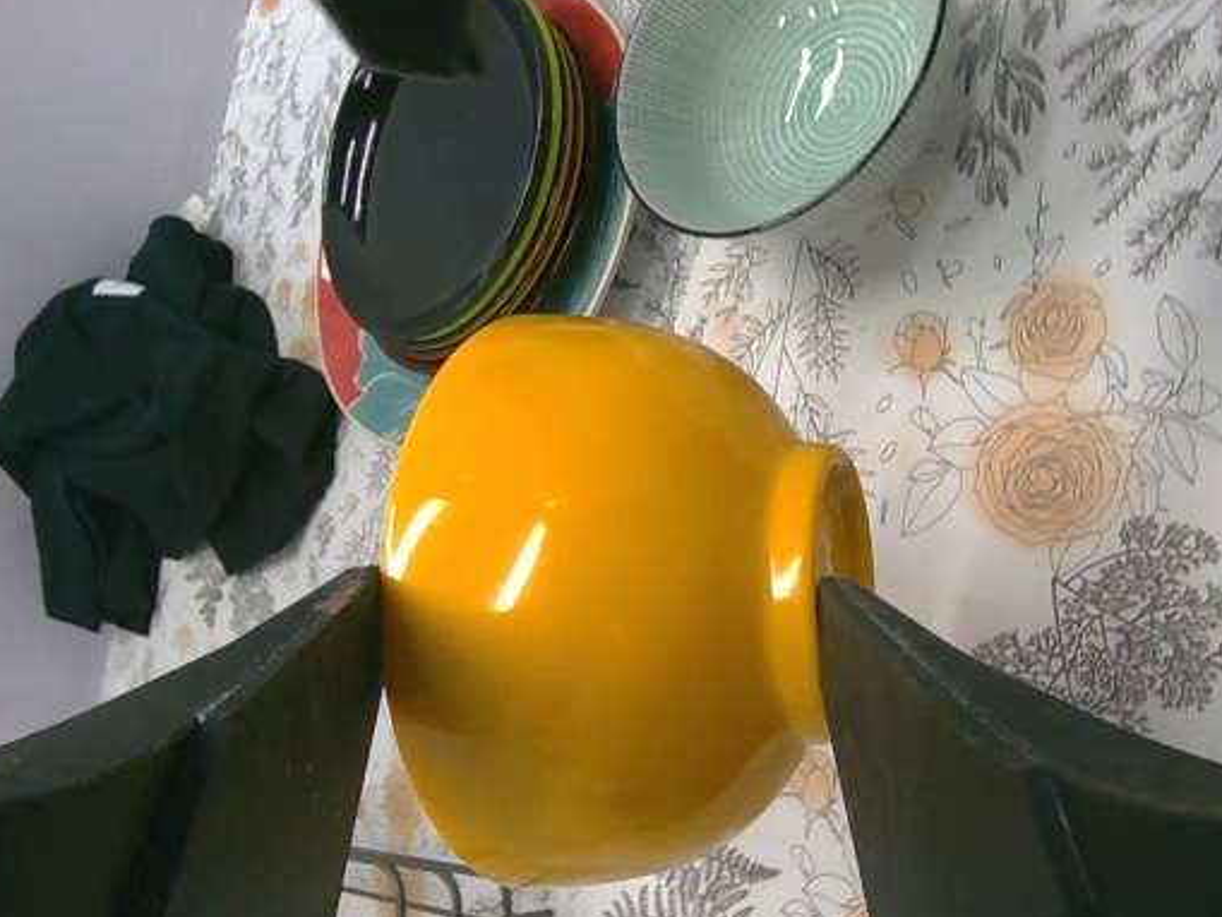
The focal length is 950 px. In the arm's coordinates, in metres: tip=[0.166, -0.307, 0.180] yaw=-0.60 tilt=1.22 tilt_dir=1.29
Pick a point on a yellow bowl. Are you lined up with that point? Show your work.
Yellow bowl: at (615, 529)
Where the gripper would land if it went straight down: (601, 593)
Offset right in the picture ≈ 0.012 m
Offset up in the picture ≈ 0.007 m
Picture right, in the arm's axes = (cos(yaw), sin(yaw)) = (cos(-0.60), sin(-0.60)) = (0.825, -0.565)
Picture up, in the arm's axes = (-sin(yaw), cos(yaw)) = (0.565, 0.825)
Move = offset right · picture right + offset up · picture up = 0.012 · (0.825, -0.565) + 0.007 · (0.565, 0.825) = (0.014, -0.001) m
Goal = tip + move = (0.166, -0.307) + (0.014, -0.001) = (0.180, -0.308) m
Length of the move = √(0.014² + (-0.001)²) = 0.014 m
Lined up (within 0.02 m)? 0.014 < 0.02, so yes
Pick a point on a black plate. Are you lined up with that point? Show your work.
Black plate: at (433, 164)
Where the gripper would land if it went straight down: (601, 593)
Offset right in the picture ≈ -0.188 m
Offset up in the picture ≈ 0.199 m
Picture right, in the arm's axes = (cos(yaw), sin(yaw)) = (cos(-0.60), sin(-0.60)) = (0.825, -0.565)
Picture up, in the arm's axes = (-sin(yaw), cos(yaw)) = (0.565, 0.825)
Move = offset right · picture right + offset up · picture up = -0.188 · (0.825, -0.565) + 0.199 · (0.565, 0.825) = (-0.043, 0.270) m
Goal = tip + move = (0.166, -0.307) + (-0.043, 0.270) = (0.123, -0.037) m
Length of the move = √((-0.043)² + 0.270²) = 0.273 m
Lined up (within 0.02 m)? 0.273 ≥ 0.02, so no
